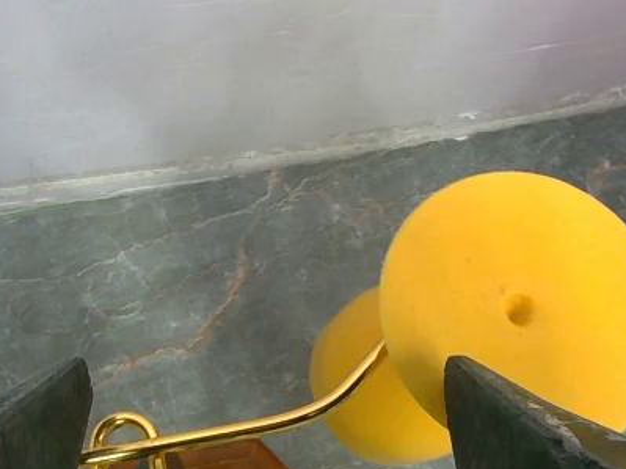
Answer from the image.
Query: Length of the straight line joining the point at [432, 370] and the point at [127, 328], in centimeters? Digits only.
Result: 28.4
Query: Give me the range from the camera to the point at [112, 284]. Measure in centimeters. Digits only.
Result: 39.9
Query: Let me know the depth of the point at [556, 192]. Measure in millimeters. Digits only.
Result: 169
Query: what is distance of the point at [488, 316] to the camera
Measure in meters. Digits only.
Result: 0.156
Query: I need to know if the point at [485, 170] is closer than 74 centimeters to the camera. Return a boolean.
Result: True
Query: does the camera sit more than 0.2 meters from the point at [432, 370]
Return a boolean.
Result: False
